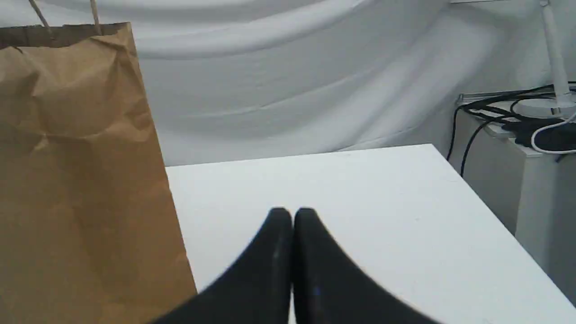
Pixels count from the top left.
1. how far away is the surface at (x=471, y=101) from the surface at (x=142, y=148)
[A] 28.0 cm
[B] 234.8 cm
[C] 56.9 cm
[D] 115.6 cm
D
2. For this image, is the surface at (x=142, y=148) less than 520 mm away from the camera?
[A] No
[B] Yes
B
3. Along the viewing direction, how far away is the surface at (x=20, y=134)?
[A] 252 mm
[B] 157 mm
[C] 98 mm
A
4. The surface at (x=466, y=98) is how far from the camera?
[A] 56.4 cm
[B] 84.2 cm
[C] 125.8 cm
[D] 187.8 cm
C
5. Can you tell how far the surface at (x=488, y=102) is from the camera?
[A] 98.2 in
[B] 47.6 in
B
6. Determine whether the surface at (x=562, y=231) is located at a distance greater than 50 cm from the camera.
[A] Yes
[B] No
A
